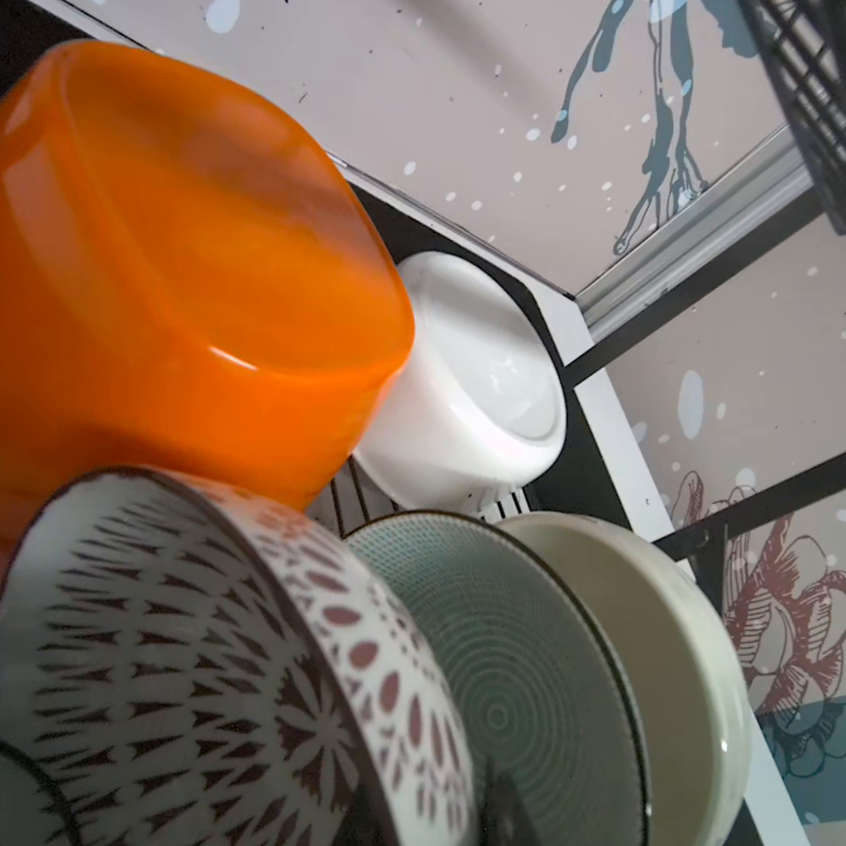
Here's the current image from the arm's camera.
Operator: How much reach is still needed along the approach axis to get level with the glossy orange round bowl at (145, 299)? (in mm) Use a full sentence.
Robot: The forward offset of the glossy orange round bowl at (145, 299) from the gripper's fingertips along the tool axis is 43 mm.
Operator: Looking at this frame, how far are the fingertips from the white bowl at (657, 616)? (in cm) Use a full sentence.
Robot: Measured at the fingertips, my distance to the white bowl at (657, 616) is 9.3 cm.
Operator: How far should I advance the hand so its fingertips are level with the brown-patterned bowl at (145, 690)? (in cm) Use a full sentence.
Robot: The gripper's remaining advance to be level with the brown-patterned bowl at (145, 690) is 3.0 cm.
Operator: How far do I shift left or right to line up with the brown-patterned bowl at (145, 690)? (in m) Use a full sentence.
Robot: To be in line with the brown-patterned bowl at (145, 690), the fingertips should slide 0.061 m to the left.
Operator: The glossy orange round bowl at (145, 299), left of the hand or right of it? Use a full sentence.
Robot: Relative to my fingers, the glossy orange round bowl at (145, 299) is on my left.
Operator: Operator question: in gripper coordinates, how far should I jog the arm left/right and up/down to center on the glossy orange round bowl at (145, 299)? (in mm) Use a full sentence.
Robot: The gripper should go 50 mm to the left and 67 mm up.
